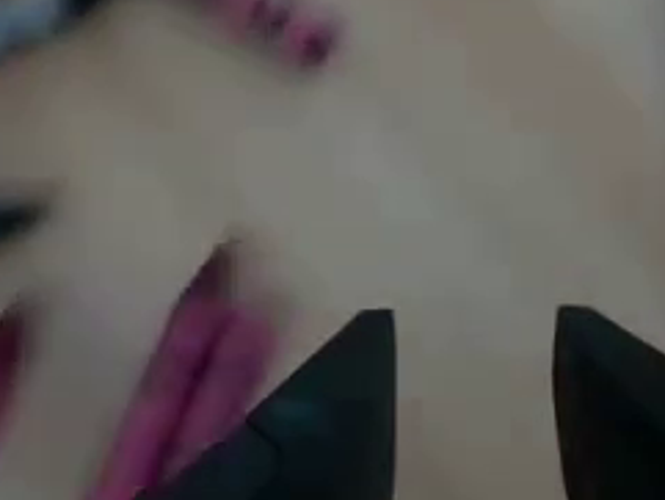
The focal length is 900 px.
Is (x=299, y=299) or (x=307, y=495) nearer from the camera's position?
(x=307, y=495)

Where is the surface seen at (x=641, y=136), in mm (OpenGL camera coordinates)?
(52, 19, -146)

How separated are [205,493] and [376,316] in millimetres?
43

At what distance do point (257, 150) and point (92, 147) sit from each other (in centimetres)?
2.8

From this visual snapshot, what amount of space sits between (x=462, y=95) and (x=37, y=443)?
0.089m

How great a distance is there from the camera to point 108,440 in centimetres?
14.8

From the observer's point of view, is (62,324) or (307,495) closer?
(307,495)

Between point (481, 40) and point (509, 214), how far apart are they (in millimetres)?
30

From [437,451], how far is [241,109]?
6.5 centimetres

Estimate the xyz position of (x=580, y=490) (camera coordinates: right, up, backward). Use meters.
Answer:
(0.026, -0.025, -0.094)

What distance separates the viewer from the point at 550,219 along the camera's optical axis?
146 mm

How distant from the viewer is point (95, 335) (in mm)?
150

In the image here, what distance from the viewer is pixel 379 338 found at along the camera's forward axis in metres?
0.095

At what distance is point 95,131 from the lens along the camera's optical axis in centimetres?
15.5

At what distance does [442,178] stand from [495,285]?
20 mm

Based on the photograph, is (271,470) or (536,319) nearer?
(271,470)

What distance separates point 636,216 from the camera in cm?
14.4

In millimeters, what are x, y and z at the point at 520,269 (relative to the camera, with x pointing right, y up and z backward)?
(31, -3, -145)

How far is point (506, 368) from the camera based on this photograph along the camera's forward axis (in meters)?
0.143

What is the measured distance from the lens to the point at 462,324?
0.145 metres

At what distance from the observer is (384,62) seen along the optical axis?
0.152 metres
